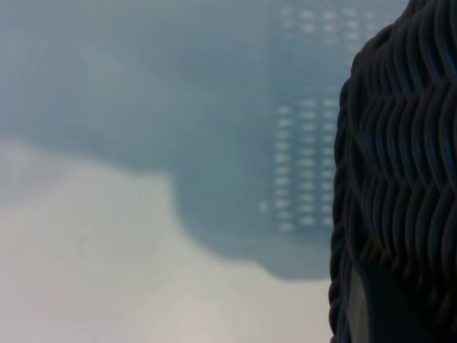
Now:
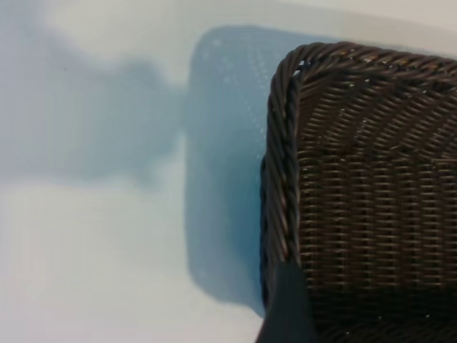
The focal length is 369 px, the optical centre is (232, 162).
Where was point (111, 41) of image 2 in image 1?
out of view
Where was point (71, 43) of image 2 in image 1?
out of view
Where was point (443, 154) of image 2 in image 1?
out of view
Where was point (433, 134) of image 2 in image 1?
out of view
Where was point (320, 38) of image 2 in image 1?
out of view
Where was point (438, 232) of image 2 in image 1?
out of view
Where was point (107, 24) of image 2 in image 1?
out of view
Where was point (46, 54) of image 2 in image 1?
out of view
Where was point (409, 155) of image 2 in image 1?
out of view
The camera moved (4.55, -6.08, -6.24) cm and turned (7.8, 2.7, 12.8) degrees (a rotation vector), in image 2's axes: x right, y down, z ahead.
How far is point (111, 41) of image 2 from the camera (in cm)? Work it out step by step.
Same point in image 1: out of view, so can't triangulate
Depth by eye ≈ 27.9 cm
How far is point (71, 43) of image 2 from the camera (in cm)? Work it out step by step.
Same point in image 1: out of view, so can't triangulate
Depth by eye ≈ 27.0 cm
